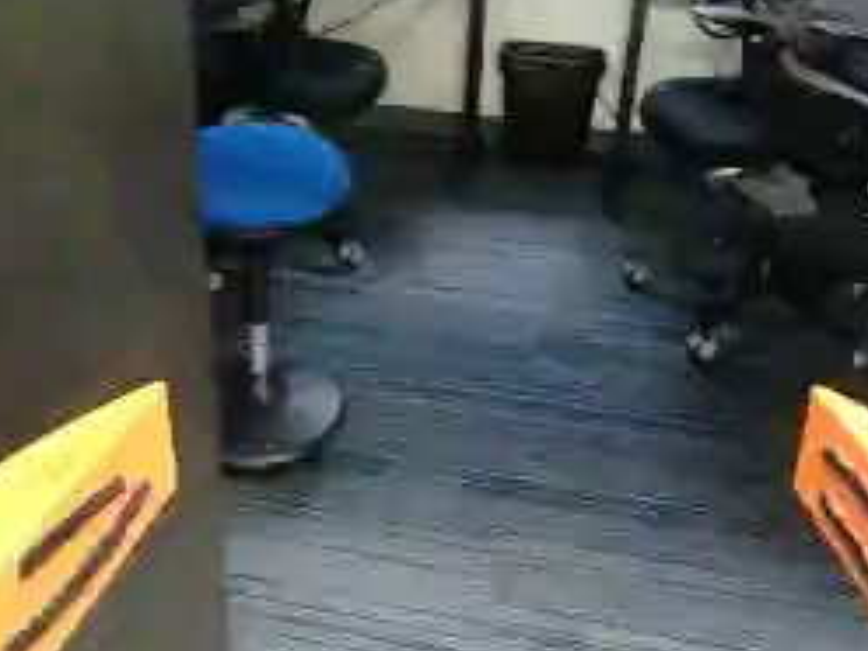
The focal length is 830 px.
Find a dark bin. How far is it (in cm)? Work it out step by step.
Pixel: (554, 78)
Endpoints: (551, 43), (551, 162)
Size in the image = 162 - 43 = 119 px
True size: about 42.0 cm
Depth = focal length * true size / size in the image = 830 * 42.0 / 119 = 292.9 cm
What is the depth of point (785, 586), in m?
1.35
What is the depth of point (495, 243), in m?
2.43
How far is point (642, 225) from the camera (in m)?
2.59
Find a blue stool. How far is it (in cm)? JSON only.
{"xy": [274, 180], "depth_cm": 132.5}
